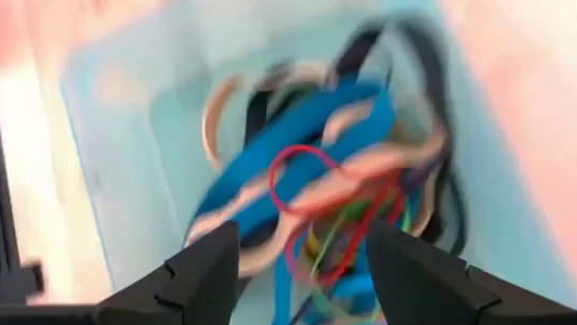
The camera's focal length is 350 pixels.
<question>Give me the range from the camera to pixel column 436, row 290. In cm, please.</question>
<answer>7.0 centimeters</answer>
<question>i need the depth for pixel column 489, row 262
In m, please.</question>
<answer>0.190 meters</answer>
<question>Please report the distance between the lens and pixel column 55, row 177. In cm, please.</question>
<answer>25.1 centimeters</answer>
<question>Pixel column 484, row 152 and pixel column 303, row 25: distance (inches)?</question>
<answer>5.1 inches</answer>
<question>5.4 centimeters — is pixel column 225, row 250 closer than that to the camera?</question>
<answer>no</answer>
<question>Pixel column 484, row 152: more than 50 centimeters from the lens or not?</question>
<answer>no</answer>
